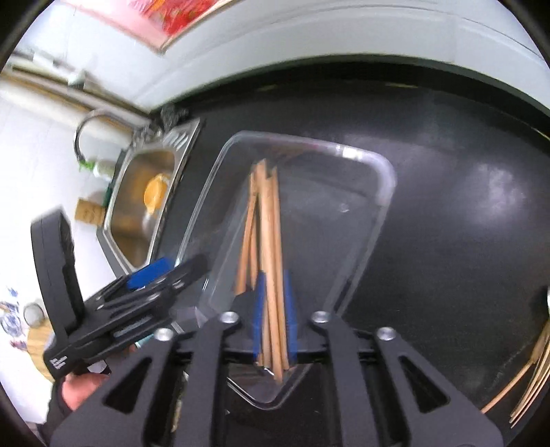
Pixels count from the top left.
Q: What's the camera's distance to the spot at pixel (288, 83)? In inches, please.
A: approx. 11.2 inches
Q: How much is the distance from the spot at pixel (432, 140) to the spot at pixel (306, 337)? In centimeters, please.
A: approx. 23.0 centimeters
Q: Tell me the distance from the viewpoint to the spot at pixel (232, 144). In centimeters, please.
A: approx. 24.7 centimeters
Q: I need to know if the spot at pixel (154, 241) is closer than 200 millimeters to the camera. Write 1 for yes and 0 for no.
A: 0
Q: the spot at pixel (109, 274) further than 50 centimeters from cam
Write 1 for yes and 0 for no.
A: 1
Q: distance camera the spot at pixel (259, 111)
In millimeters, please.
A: approx. 305 millimeters
